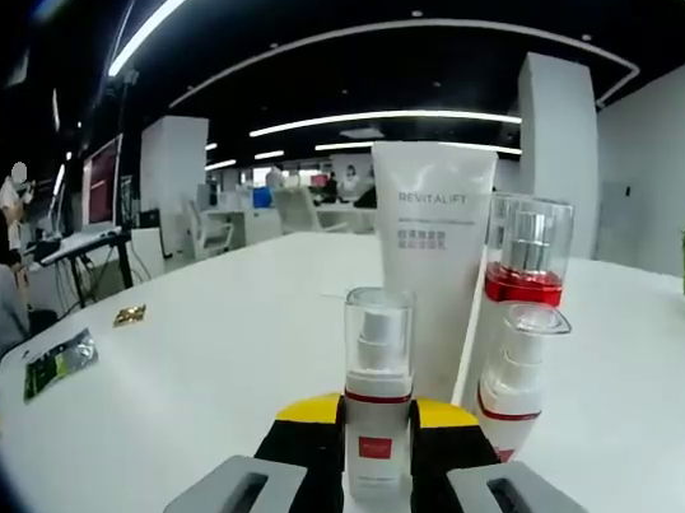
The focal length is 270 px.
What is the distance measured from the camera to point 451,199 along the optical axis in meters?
0.112

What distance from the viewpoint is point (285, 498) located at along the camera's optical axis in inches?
1.67

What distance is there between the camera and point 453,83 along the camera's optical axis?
300.9 cm

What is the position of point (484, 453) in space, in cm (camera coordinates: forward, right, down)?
(5.5, 4.0, 5.8)

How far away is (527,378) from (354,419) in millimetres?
70

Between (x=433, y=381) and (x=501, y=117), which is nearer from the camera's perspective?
(x=433, y=381)

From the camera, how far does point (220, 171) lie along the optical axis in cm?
508.1

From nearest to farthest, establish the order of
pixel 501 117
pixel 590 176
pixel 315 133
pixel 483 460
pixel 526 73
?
pixel 483 460 < pixel 590 176 < pixel 526 73 < pixel 501 117 < pixel 315 133

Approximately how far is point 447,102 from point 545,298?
460.6cm

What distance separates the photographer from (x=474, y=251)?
11.4 cm

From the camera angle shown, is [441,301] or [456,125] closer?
[441,301]

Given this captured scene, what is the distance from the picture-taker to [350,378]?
95 mm

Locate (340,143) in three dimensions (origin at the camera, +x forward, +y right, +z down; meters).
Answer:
(5.039, -0.081, -2.258)

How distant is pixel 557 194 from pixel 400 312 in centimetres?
268.5

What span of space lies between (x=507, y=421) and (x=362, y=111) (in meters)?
4.988

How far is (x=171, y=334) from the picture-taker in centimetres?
30.2

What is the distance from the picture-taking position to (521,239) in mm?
99

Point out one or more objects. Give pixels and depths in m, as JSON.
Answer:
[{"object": "white tube", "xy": [430, 274], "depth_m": 0.118}, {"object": "small upright pump bottle", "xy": [376, 395], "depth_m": 0.091}]
